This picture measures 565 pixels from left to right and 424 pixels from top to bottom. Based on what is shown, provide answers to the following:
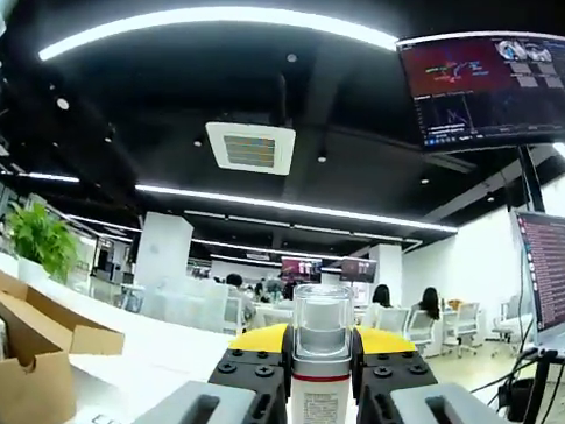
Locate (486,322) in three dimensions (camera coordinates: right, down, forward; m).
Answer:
(3.571, 1.993, 2.924)

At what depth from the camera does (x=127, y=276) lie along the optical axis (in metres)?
4.679

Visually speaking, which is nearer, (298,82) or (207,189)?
(298,82)

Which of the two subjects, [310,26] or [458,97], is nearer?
[458,97]

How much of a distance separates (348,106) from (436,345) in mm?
3793

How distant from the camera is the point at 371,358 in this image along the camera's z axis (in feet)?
0.246

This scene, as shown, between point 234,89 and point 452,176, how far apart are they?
3.133m

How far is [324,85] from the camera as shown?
2.029 meters

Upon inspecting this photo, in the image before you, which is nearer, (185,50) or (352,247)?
(185,50)

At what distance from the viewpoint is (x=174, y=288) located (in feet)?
3.852

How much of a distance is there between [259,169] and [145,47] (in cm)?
208.4

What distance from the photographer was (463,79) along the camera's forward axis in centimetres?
40.6

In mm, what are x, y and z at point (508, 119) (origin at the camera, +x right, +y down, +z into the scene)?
(491, -215, 341)

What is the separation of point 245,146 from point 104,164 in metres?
2.874

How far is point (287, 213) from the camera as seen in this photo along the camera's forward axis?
15.158ft

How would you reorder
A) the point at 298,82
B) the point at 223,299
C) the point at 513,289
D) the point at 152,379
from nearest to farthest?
the point at 152,379
the point at 223,299
the point at 298,82
the point at 513,289

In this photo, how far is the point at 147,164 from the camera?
3.452 m

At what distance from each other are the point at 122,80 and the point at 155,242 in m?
4.031

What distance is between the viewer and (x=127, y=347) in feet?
1.592

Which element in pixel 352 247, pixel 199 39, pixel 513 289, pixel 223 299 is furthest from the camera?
pixel 352 247

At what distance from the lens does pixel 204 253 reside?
5164mm

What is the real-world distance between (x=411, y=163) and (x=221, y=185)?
286.2cm

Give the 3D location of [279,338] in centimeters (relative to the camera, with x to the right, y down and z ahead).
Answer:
(-0.3, 5.2, 9.3)
